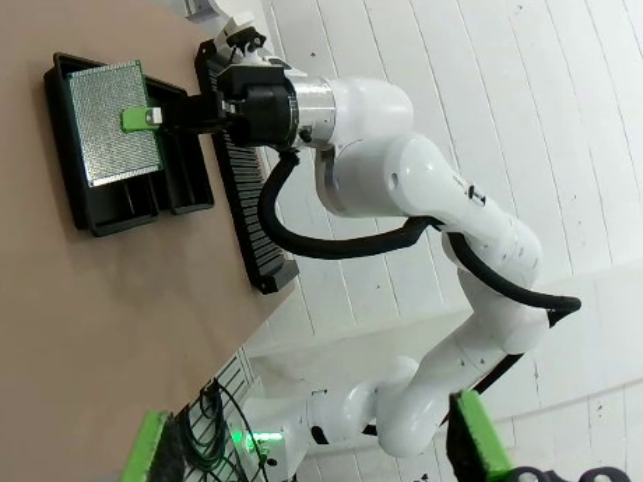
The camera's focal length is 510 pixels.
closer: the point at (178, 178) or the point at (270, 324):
the point at (178, 178)
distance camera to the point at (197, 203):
0.73 m
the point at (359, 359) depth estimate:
2.09 m
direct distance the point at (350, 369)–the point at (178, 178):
1.57 m
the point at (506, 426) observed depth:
2.02 m
